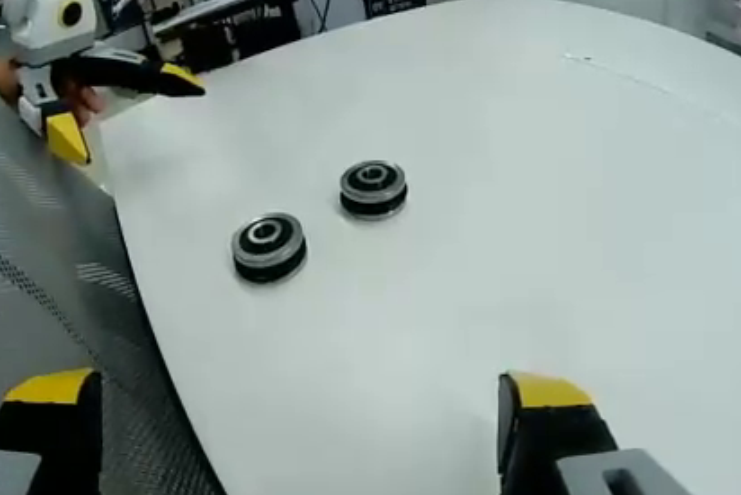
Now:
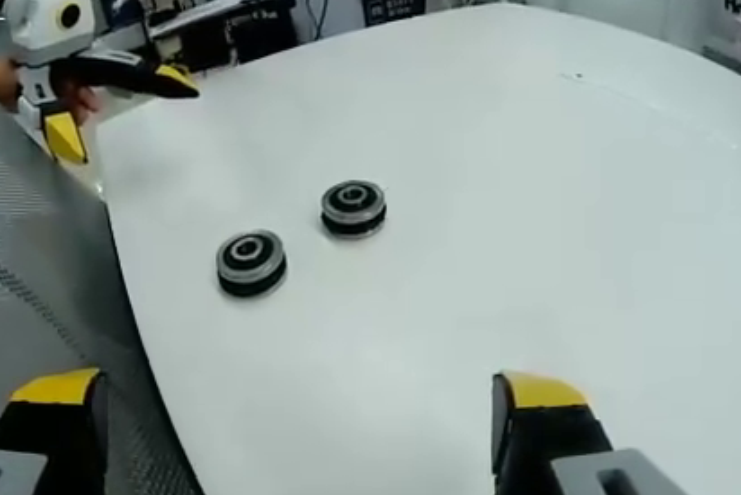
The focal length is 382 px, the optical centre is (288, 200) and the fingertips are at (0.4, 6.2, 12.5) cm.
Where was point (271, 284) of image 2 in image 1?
[290, 269]
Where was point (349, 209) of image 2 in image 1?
[369, 189]
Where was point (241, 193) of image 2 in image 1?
[252, 182]
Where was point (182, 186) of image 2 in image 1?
[190, 179]
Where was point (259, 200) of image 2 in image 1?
[273, 186]
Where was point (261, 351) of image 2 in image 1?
[282, 339]
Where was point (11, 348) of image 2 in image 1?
[12, 341]
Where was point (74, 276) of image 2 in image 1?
[79, 270]
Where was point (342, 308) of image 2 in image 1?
[366, 291]
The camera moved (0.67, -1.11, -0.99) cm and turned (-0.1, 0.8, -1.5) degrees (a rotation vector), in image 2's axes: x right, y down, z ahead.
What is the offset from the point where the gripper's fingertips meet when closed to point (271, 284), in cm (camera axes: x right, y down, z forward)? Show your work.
Same point in image 1: (290, 269)
Lens distortion: small
With the camera's turn undone = (290, 269) rotated by (0.1, -0.8, 1.5) degrees = (283, 268)
Disparity in y = 268 − 284 = -16 px
Pixels from centre = 268 − 200 = 68 px
Depth = (focal length × move down − pixels from centre × move ahead) / disparity = (382 × (-1.11) − 68 × (-0.99)) / (-16) = (-424.02 − (-67.32)) / (-16) = -356.7 / (-16) = 22.3 cm
Right of the camera = (x − centre x) × depth / focal length = (271 − 288) × 22.3 / 382 = -1.0 cm
Down from the camera = (y − centre y) × depth / focal length = (284 − 200) × 22.3 / 382 = 4.9 cm
Offset = (right, down, depth) − fingertips = (-1.0, 4.9, 22.3) − (0.4, 6.2, 12.5) = (-1.4, -1.3, 9.8) cm
Between the fingers? no
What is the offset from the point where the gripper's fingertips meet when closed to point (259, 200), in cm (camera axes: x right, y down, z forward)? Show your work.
Same point in image 1: (273, 186)
Lens distortion: small
With the camera's turn undone = (273, 186) rotated by (0.1, -0.8, 1.5) degrees = (268, 185)
Disparity in y = 185 − 200 = -15 px
Pixels from centre = 185 − 200 = -15 px
Depth = (focal length × move down − pixels from centre × move ahead) / disparity = (382 × (-1.11) − (-15) × (-0.99)) / (-15) = (-424.02 − 14.85) / (-15) = -438.87 / (-15) = 29.3 cm
Right of the camera = (x − centre x) × depth / focal length = (259 − 288) × 29.3 / 382 = -2.2 cm
Down from the camera = (y − centre y) × depth / focal length = (200 − 200) × 29.3 / 382 = 0.0 cm
Offset = (right, down, depth) − fingertips = (-2.2, 0.0, 29.3) − (0.4, 6.2, 12.5) = (-2.6, -6.2, 16.8) cm
Between the fingers? no
